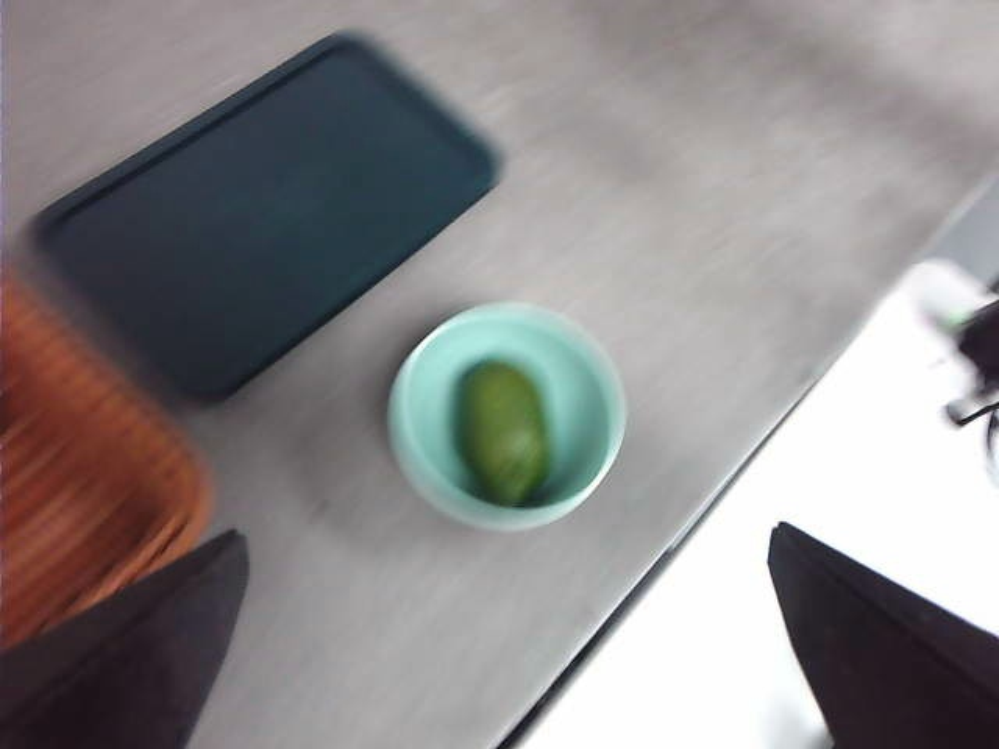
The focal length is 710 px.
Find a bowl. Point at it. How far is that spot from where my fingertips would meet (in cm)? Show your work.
Where the fingertips would meet: pixel (516, 545), depth ≈ 12.3 cm
Bowl: pixel (417, 453), depth ≈ 37.2 cm
Ahead = object depth − fingertip depth = 37.2 − 12.3 = 24.9 cm
Right of the fingertips ≈ -5.0 cm
Down from the fingertips ≈ 1.2 cm
Distance = √(ahead² + right² + down²) = √(24.9² + (-5.0)² + 1.2²) = 25.4 cm
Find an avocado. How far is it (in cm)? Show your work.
Pixel: (503, 431)
Edges: (499, 360), (509, 506)
Size in pixels = √((509 − 499)² + (506 − 360)²) = 146 px
Real size ≈ 8.2 cm
Distance from the camera = focal length × real size ÷ size in pixels = 710 × 8.2 ÷ 146 = 39.9 cm
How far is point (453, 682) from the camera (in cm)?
37.1
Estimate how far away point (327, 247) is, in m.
0.456
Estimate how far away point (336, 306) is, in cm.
44.0
